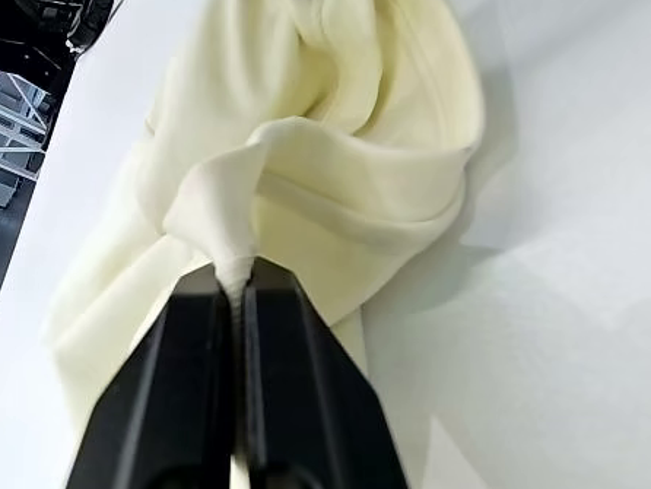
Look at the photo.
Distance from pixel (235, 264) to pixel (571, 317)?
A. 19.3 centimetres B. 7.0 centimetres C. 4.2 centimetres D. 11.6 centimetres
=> B
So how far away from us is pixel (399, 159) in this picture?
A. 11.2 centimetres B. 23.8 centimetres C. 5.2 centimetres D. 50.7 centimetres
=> A
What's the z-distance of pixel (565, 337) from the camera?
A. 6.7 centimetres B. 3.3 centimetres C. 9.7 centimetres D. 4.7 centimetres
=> C
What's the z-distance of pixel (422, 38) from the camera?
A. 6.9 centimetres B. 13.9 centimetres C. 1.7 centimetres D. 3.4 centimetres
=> B
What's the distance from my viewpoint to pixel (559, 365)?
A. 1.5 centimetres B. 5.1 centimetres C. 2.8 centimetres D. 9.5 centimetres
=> D
